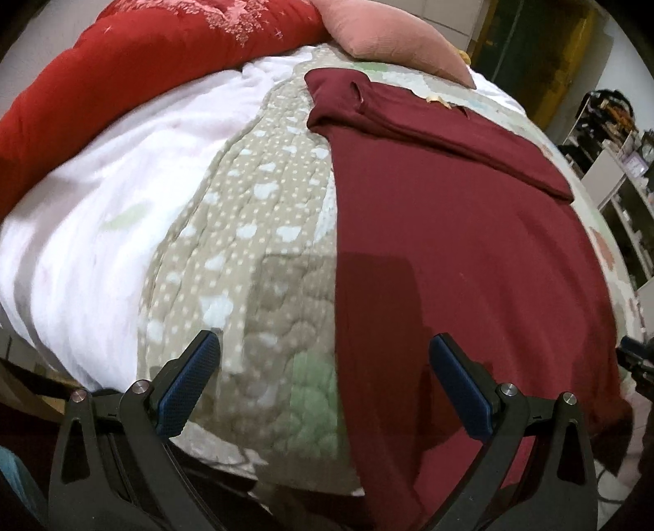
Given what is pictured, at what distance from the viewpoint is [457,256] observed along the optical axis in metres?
0.155

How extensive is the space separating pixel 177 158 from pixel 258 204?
11.1 centimetres

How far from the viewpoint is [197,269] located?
12.4cm

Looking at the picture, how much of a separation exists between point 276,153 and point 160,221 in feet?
0.363

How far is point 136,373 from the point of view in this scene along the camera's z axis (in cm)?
9.8

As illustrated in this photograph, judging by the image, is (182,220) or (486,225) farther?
(486,225)

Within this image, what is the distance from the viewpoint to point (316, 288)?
0.133 meters

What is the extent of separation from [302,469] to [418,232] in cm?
15.7

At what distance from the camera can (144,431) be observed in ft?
0.149

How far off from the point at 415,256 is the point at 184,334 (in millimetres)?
137

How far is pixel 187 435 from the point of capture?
0.088 meters

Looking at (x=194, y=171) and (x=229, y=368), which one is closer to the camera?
(x=229, y=368)

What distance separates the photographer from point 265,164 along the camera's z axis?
18.6 centimetres

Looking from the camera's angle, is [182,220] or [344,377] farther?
[182,220]

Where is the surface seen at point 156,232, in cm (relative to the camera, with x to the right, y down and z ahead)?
(-10.5, -2.0, 13.0)

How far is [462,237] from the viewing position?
0.166 metres

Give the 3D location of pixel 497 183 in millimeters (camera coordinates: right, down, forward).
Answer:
(184, -89, 219)

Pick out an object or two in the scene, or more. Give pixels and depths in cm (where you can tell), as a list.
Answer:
- pink pillow (385, 34)
- maroon garment (451, 244): 16.1 cm
